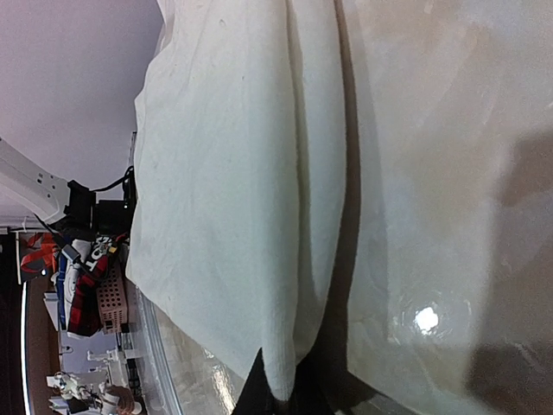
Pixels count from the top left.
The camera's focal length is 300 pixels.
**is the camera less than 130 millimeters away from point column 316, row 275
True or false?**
True

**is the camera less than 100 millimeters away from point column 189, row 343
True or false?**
False

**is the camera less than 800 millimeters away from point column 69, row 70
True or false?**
True

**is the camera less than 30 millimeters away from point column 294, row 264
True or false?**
False

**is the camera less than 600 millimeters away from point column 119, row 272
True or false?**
False

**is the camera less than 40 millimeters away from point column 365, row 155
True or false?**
False

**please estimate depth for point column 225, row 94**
129 millimeters

